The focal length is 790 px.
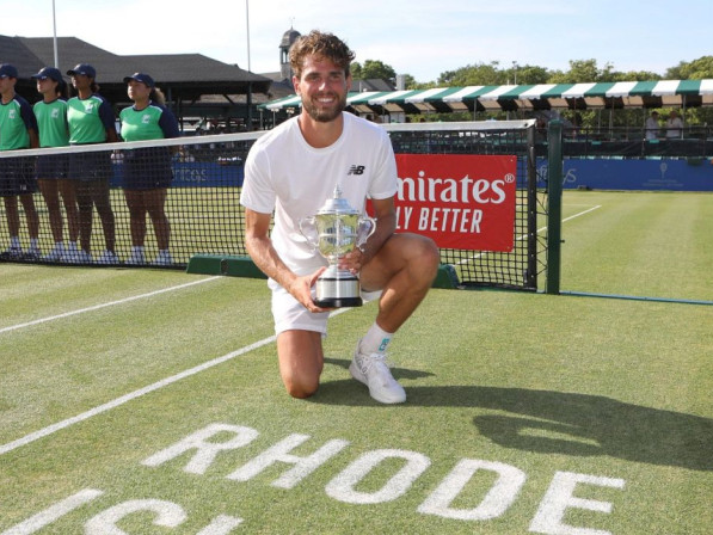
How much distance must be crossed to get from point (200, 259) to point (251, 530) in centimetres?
643

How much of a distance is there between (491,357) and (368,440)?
6.04ft

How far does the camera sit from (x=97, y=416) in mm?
4216

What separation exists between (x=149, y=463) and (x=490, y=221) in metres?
5.14

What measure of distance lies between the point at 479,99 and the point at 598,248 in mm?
27452

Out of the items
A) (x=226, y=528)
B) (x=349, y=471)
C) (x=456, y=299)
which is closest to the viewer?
(x=226, y=528)

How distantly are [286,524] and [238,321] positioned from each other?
3.75 m

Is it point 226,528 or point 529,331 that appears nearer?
point 226,528

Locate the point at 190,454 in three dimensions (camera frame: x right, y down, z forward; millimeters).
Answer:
(-777, 875, 3661)

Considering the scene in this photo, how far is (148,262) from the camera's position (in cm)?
996

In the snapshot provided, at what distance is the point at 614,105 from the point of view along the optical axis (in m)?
37.6

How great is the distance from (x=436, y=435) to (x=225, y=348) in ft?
7.35

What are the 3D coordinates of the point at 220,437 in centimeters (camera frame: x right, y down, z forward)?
(-67, 84, 388)

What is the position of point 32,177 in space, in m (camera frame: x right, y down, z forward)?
(-4.43, -1.24, 10.63)

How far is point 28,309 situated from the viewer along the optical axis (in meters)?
7.16

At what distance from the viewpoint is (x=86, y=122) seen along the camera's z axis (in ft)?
33.9

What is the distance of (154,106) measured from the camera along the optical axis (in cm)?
1027

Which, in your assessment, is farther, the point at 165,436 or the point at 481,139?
the point at 481,139

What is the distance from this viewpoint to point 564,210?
62.8ft

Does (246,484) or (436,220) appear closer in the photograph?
(246,484)

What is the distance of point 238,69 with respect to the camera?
45914mm

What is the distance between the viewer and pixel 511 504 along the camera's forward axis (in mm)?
3186

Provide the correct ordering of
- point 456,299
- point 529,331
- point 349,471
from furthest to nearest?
point 456,299 → point 529,331 → point 349,471
